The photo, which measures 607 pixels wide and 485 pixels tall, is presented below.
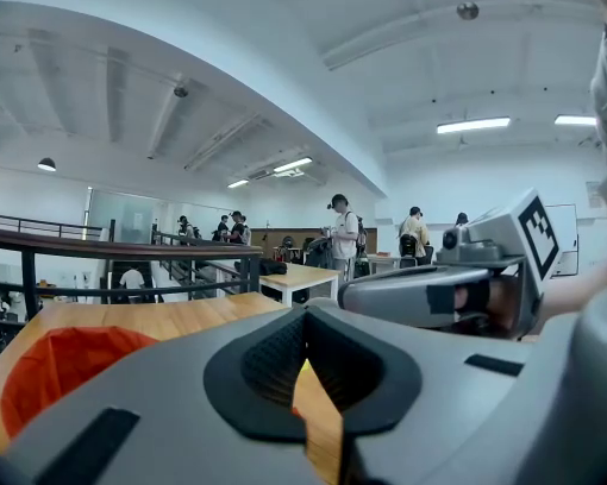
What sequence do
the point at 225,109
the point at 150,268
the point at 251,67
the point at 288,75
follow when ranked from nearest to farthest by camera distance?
the point at 251,67
the point at 288,75
the point at 225,109
the point at 150,268

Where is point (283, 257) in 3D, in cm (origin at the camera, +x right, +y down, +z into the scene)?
(-62.3, 47.7, 568.0)

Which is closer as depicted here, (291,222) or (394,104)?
(394,104)

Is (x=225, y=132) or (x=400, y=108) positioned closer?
(x=400, y=108)

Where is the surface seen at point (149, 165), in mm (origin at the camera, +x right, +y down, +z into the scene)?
(-4670, -2195, 4110)

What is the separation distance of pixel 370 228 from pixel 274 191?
11.641 ft

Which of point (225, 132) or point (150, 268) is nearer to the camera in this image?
point (225, 132)

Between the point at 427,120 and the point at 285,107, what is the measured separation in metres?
2.928

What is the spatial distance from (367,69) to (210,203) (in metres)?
5.716

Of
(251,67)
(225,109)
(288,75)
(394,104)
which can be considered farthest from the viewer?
(225,109)

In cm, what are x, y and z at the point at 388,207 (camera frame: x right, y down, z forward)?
(198.3, -79.2, 387.7)

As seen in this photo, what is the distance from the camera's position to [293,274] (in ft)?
5.518

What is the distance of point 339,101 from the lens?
6.558ft

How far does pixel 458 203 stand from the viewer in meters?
3.000

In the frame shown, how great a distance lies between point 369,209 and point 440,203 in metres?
1.649

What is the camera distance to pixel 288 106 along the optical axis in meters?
1.284

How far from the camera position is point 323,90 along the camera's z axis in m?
1.690

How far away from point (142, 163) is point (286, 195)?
183.91 inches

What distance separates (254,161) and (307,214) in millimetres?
2288

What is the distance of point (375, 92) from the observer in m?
2.179

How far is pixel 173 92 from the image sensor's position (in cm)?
203.2

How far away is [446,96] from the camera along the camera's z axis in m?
1.889

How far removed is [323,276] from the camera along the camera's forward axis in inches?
64.96
